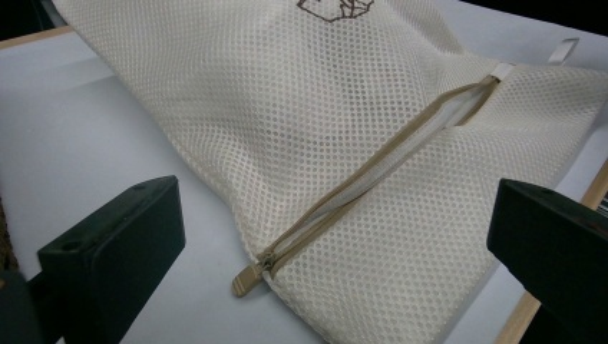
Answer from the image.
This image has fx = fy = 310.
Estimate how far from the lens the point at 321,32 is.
The point at 321,32 sits about 21.1 centimetres away.
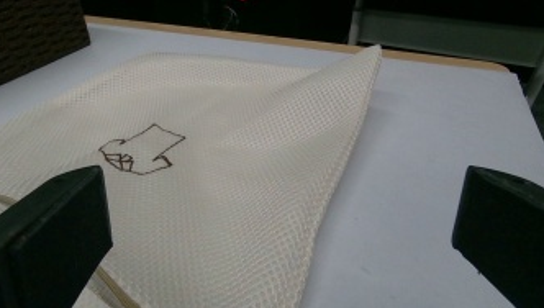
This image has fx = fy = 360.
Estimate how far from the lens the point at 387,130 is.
The point at 387,130 sits about 32.0 centimetres away.
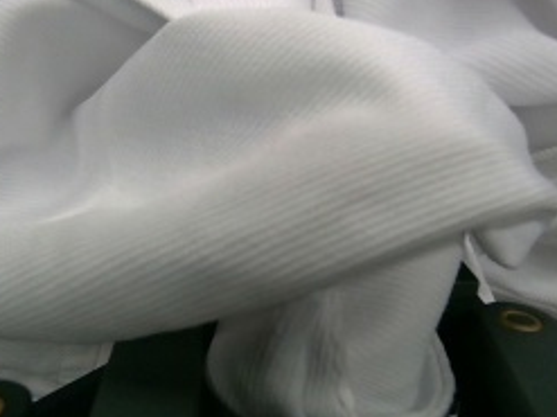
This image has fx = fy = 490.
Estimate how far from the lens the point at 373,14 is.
The point at 373,14 sits about 7.9 centimetres away.
